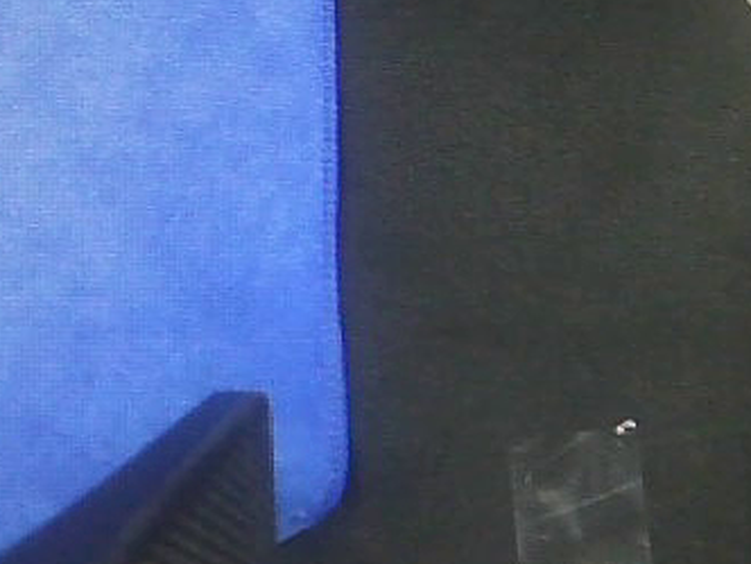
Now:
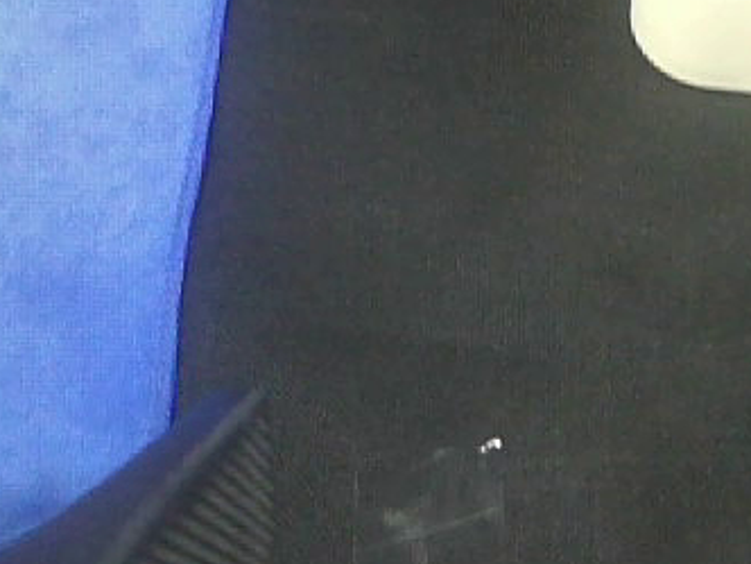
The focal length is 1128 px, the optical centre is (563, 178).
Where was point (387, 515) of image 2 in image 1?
[541, 493]
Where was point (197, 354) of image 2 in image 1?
[361, 354]
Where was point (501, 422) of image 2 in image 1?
[633, 402]
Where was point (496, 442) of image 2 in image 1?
[631, 422]
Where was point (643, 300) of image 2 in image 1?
out of view
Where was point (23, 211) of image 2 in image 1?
[187, 224]
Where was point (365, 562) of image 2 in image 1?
[529, 536]
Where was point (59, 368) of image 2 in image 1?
[246, 374]
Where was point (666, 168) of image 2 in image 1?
out of view
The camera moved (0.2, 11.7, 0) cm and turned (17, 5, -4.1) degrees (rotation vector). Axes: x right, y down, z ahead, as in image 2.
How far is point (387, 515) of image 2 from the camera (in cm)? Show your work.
Same point in image 1: (541, 493)
Lens distortion: small
Without the rotation = (541, 493) rotated by (-17, -5, 4.1) degrees = (392, 897)
Parallax in y = 897 - 515 = 382 px
Pixels from centre = 897 - 178 = 719 px
Depth = (focal length · move down - pixels from centre · move ahead) / parallax = (1128 · 11.7 - 719 · 0) / 382 = (13197.6 - 0) / 382 = 13197.6 / 382 = 34.5 cm
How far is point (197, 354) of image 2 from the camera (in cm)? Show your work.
Same point in image 1: (361, 354)
Lens distortion: small
Without the rotation = (361, 354) rotated by (-17, -5, 4.1) degrees = (205, 712)
Parallax in y = 712 - 354 = 358 px
Pixels from centre = 712 - 178 = 534 px
Depth = (focal length · move down - pixels from centre · move ahead) / parallax = (1128 · 11.7 - 534 · 0) / 358 = (13197.6 - 0) / 358 = 13197.6 / 358 = 36.9 cm
